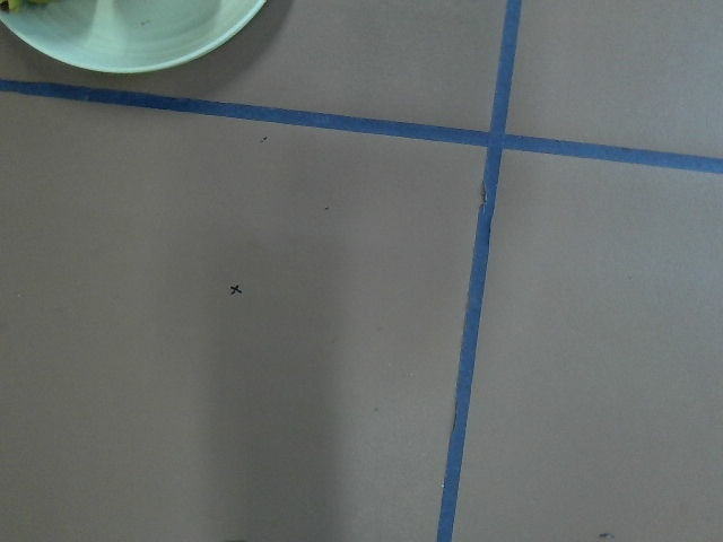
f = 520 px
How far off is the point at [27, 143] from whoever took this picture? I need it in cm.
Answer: Approx. 37.0 centimeters
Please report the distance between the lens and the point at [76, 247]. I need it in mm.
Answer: Approx. 369 millimeters
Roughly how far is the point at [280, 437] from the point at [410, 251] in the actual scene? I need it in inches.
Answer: Approx. 6.2 inches
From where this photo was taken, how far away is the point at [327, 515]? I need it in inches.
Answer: Approx. 14.3 inches
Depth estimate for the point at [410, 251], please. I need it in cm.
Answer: Approx. 36.0 centimeters
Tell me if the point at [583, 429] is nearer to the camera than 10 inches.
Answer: No
